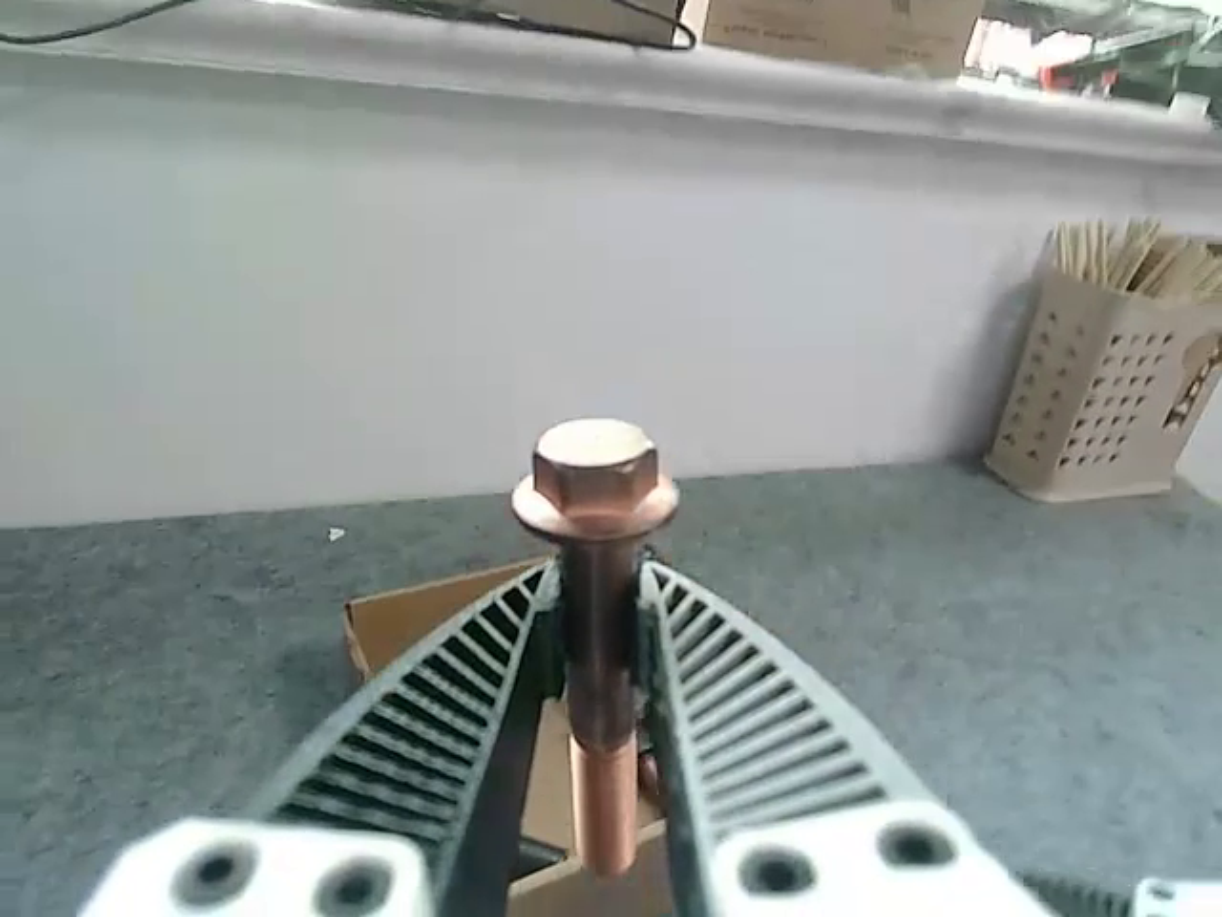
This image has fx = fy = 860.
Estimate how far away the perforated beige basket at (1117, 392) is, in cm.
63.1
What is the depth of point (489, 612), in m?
0.121
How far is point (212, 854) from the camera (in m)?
0.075
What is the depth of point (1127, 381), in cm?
61.3
